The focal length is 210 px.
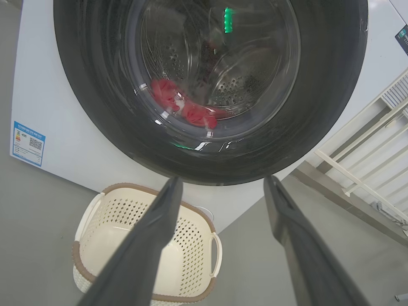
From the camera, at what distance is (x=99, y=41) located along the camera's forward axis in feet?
1.150

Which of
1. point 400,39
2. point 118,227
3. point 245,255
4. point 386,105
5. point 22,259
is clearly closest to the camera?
point 400,39

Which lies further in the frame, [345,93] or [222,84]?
[222,84]

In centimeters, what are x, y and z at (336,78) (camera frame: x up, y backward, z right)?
(12.3, -32.1, 21.8)

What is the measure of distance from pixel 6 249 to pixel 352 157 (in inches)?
78.25

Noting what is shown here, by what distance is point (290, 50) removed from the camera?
34.3 cm

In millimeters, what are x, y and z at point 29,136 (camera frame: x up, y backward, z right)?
(36, -496, -397)

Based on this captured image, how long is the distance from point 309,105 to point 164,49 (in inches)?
12.20

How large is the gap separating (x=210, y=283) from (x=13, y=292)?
0.369 meters

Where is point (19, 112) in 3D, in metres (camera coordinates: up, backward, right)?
(0.086, -0.461, -0.390)

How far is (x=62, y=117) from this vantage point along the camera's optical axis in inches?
18.10

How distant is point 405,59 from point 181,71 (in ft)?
1.422

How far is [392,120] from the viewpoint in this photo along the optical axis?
1.326 metres

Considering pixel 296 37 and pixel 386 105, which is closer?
pixel 296 37

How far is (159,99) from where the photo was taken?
462 mm

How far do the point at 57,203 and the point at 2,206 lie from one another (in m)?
0.103

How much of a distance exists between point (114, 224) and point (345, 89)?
0.607m

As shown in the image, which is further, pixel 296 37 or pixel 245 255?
pixel 245 255

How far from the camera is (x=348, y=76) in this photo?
12.39 inches

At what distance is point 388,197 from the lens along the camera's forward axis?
166.2cm

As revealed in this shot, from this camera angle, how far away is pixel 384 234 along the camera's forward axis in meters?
1.693

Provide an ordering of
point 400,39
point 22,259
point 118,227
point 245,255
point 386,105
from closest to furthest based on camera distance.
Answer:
point 400,39 → point 22,259 → point 118,227 → point 245,255 → point 386,105

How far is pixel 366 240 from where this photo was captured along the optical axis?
4.636 feet
